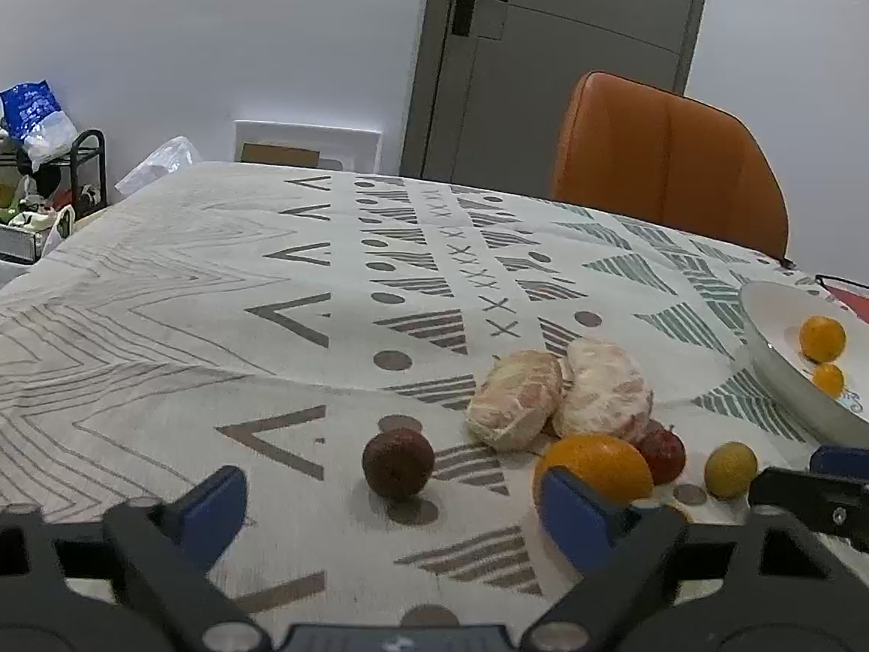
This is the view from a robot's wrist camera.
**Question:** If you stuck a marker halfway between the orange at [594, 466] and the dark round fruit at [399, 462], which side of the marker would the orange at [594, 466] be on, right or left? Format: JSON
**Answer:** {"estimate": "right"}

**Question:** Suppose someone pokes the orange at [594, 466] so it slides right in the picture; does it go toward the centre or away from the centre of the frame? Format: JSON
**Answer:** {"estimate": "away from the centre"}

